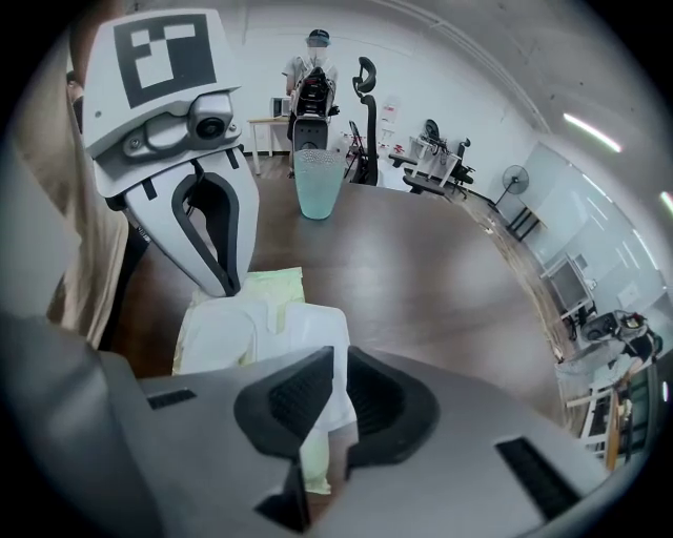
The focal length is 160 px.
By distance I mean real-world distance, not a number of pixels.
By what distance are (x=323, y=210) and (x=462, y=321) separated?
27.6 cm

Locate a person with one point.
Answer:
(319, 55)

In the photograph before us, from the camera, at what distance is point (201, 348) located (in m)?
0.08

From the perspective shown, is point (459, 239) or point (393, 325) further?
point (459, 239)

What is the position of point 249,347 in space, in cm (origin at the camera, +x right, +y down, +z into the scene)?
(-6.4, 5.5, 9.5)

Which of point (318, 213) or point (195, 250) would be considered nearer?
point (195, 250)

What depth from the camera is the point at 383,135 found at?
7.342ft

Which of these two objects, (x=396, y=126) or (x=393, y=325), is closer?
(x=393, y=325)

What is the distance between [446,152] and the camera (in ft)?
7.34

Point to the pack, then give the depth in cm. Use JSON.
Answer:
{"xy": [225, 337], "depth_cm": 9.2}

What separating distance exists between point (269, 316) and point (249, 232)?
70 millimetres

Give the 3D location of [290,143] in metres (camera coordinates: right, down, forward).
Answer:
(-0.930, -2.357, 2.419)

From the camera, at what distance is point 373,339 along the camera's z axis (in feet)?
0.54

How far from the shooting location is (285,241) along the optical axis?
0.23 m

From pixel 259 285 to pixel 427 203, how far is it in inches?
18.04

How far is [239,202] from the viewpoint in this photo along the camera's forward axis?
0.10 meters

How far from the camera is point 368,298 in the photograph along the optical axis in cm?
19.3

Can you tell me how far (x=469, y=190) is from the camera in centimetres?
325.9

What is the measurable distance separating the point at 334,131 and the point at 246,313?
3216 mm
